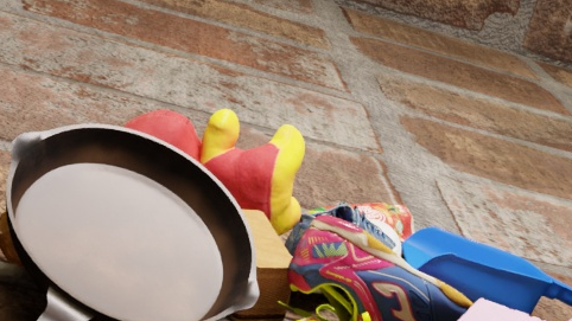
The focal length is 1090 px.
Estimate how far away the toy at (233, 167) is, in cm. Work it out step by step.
Edge pixels: (140, 114), (295, 223)
Physical span parallel to the image plane: about 20.3 cm
Apparent span = sqrt((295 - 140)^2 + (223 - 114)^2) = 189 px
Depth = focal length * physical span / apparent span = 1090 * 20.3 / 189 = 117.1 cm
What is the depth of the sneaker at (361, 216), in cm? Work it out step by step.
Edge pixels: (287, 232), (412, 232)
Physical span parallel to the image plane: about 13.5 cm
Apparent span = 412 - 287 = 125 px
Depth = focal length * physical span / apparent span = 1090 * 13.5 / 125 = 117.7 cm
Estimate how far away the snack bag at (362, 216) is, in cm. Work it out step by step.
Edge pixels: (306, 215), (412, 215)
Physical span parallel to the image plane: about 12.9 cm
Apparent span = 412 - 306 = 106 px
Depth = focal length * physical span / apparent span = 1090 * 12.9 / 106 = 132.7 cm
